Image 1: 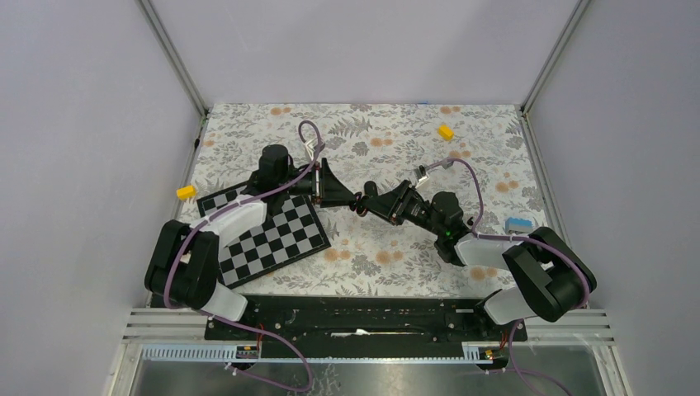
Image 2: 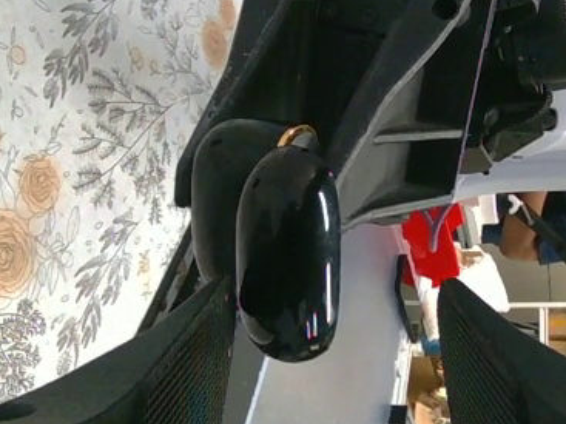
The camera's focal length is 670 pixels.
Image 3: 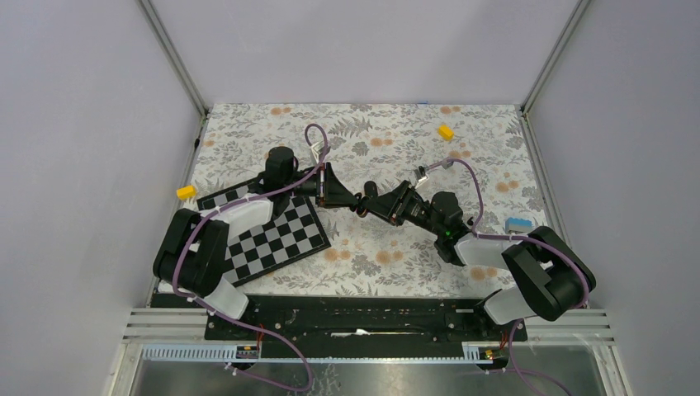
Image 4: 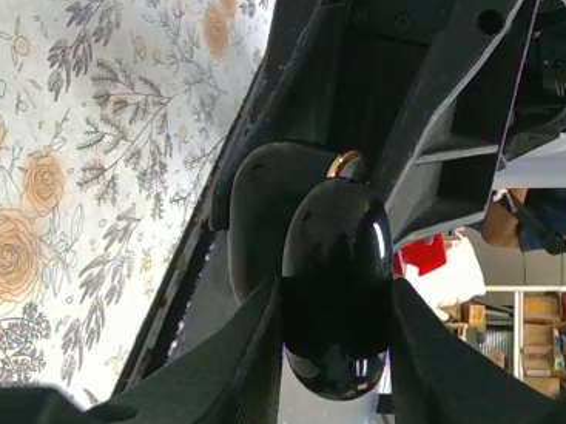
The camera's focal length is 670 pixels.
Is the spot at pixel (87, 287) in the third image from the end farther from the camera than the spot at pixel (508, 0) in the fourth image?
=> yes
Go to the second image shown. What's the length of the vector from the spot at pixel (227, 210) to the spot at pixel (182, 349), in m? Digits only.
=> 0.066
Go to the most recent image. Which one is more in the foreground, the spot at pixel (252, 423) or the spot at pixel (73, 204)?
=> spot at pixel (252, 423)
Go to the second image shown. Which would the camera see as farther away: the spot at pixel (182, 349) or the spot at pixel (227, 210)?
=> spot at pixel (227, 210)
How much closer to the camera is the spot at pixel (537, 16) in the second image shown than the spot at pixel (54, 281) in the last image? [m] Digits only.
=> 0.067
